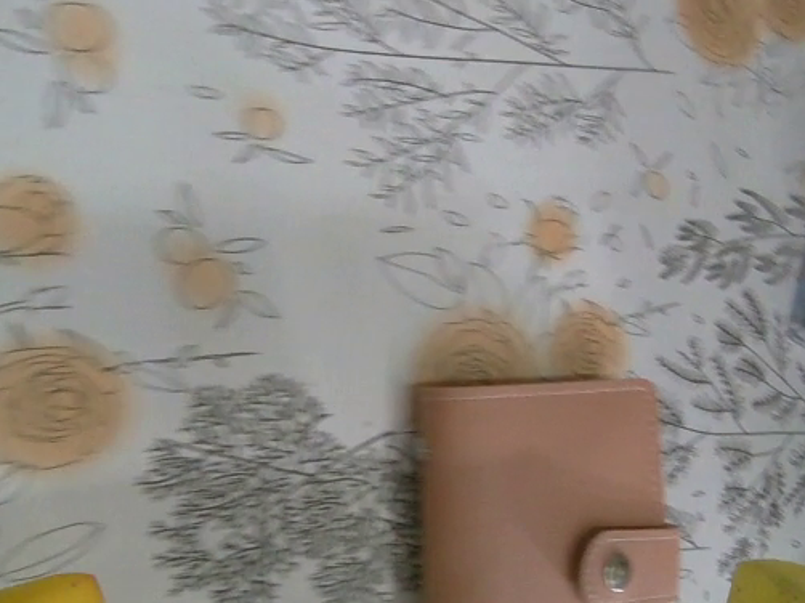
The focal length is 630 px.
Question: in the photo, which way should the gripper shift sideways to get in line with the card holder located at (552, 552)?
Answer: Right.

Question: Camera directions only: what left/right, up/down and forward/back move takes the card holder located at (552, 552) to the metal snap stud located at (616, 568)?
Answer: 1.8 cm to the right, 0.6 cm down, 0.4 cm forward.

